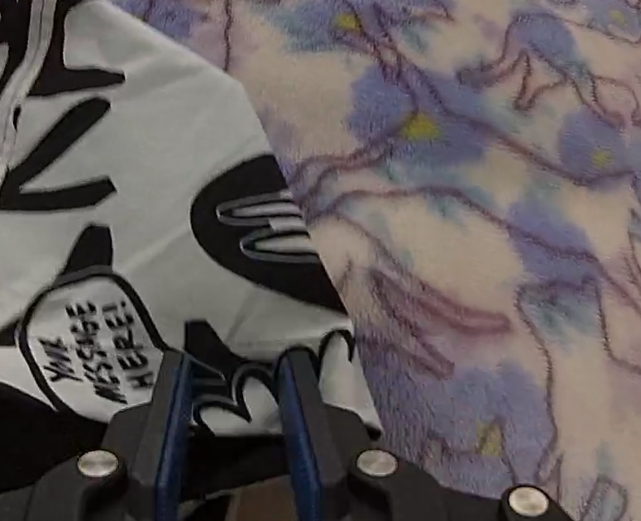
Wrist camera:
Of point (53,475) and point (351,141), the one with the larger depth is point (351,141).
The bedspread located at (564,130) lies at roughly 0.190 m from the camera.
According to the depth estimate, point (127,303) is 0.131 m from the camera.
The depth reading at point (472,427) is 0.141 m.
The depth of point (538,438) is 0.142 m.
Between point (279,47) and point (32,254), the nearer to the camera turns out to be point (32,254).
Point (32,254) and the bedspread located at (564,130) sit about 0.205 m from each other.
